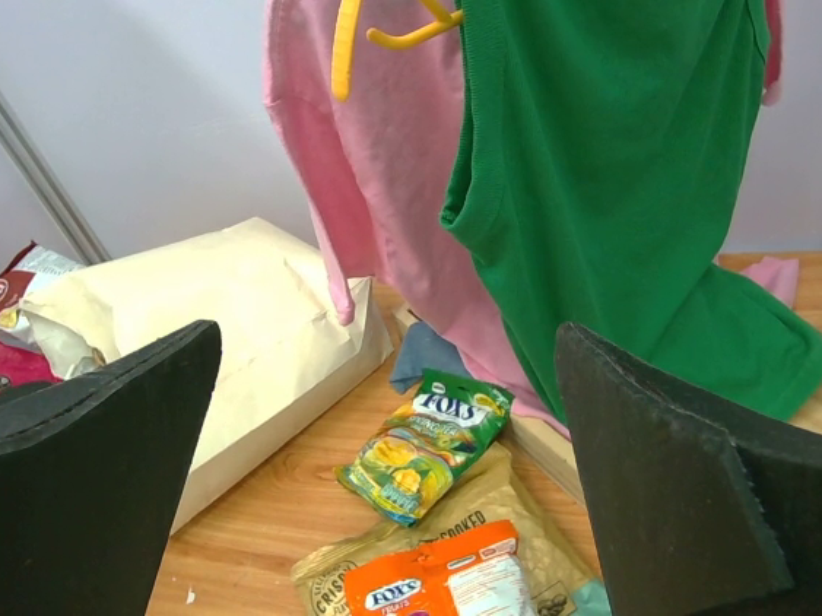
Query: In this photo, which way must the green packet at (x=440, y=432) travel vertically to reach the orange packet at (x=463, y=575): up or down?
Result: Down
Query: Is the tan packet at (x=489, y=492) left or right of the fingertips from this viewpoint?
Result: Right
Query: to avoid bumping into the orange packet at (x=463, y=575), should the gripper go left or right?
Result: Left
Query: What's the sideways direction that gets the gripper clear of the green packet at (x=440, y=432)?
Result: Left
